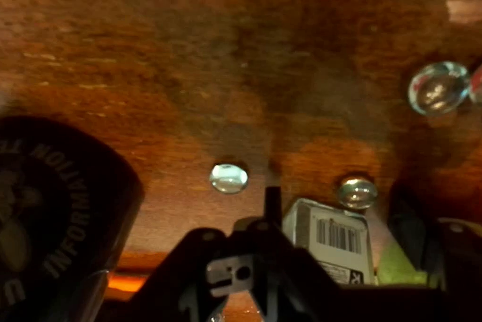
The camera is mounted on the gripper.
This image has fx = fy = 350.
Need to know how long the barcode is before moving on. 2.1 centimetres
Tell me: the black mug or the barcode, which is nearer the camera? the black mug
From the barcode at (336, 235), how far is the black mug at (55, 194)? 11.9 centimetres
